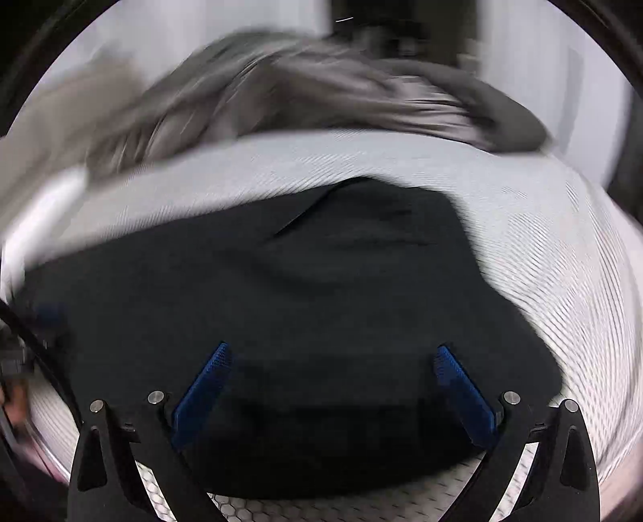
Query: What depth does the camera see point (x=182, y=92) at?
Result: approx. 0.406 m
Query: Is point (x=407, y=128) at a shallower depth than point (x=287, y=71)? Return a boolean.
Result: false
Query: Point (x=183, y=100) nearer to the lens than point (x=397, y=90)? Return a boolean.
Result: true
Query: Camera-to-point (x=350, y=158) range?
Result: approx. 0.444 m
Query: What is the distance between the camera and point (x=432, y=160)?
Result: approx. 0.441 m
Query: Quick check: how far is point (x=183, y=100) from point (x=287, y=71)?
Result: approx. 0.272 m
